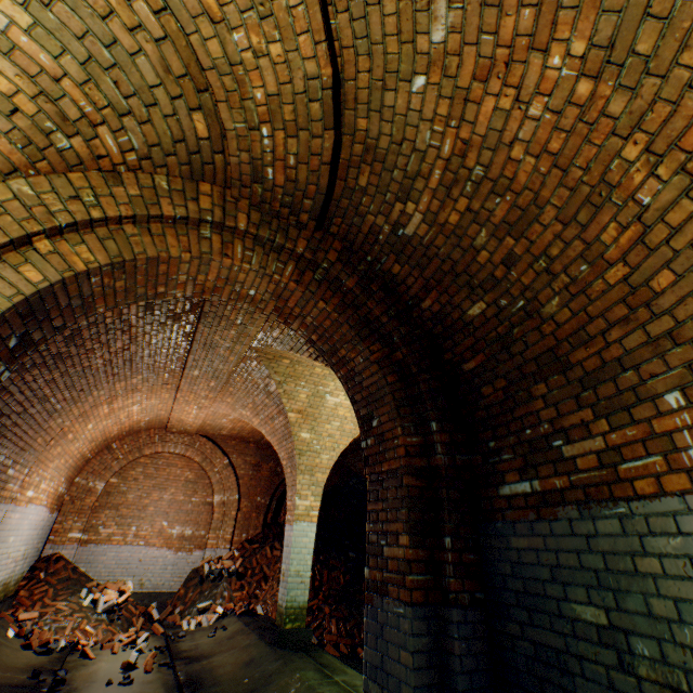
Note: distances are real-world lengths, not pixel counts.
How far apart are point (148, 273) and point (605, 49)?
128 inches

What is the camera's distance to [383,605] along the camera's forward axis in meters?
2.86

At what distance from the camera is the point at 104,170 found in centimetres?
271

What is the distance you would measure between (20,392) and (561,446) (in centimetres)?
583

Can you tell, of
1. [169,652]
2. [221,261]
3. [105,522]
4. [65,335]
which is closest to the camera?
[221,261]

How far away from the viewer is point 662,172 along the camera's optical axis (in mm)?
1654

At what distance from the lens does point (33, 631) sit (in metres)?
6.46

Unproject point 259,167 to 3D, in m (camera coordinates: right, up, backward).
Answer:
(-0.73, 1.50, -2.89)

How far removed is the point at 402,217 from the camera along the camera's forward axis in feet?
10.2

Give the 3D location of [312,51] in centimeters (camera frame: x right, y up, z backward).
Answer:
(-22, 186, -219)

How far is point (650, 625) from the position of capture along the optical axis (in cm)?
179

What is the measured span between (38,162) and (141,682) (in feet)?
23.5

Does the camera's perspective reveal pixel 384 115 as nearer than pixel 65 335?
Yes

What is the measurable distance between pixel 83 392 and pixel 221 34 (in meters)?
5.87

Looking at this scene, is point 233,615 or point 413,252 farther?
point 233,615

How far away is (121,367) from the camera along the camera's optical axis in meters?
5.93

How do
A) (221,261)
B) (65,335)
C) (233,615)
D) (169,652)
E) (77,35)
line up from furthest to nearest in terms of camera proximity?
(233,615)
(169,652)
(65,335)
(221,261)
(77,35)

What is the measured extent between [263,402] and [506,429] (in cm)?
535

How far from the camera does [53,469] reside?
7098mm

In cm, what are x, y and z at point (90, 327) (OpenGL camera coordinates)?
(-324, 24, -438)

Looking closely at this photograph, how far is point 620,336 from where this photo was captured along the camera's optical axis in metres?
2.04

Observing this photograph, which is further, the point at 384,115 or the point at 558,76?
the point at 384,115

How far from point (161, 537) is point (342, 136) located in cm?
1160
